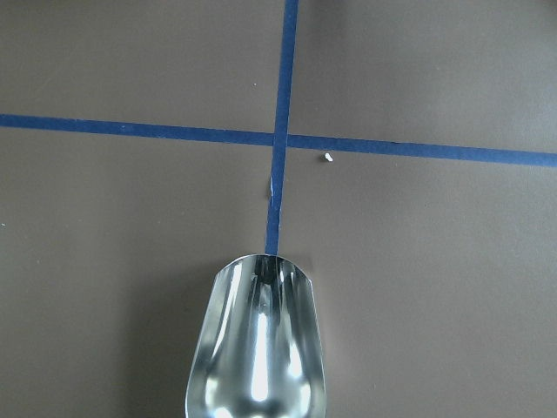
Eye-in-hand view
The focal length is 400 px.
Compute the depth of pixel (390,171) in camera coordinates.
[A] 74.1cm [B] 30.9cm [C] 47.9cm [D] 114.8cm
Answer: B
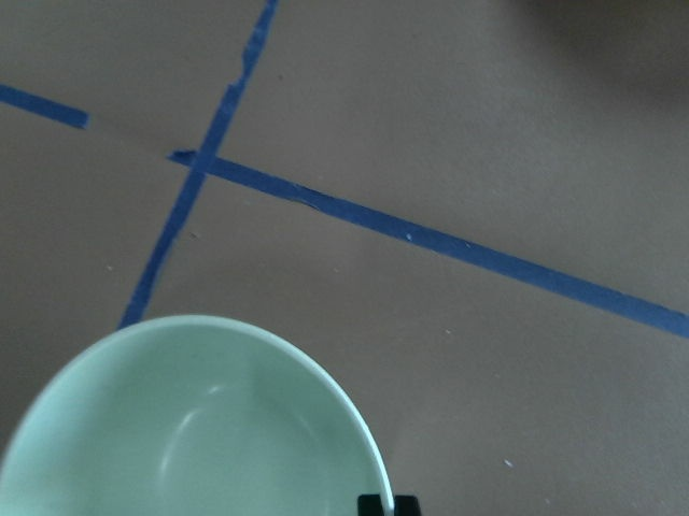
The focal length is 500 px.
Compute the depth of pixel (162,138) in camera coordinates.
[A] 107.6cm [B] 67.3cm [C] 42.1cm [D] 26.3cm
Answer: D
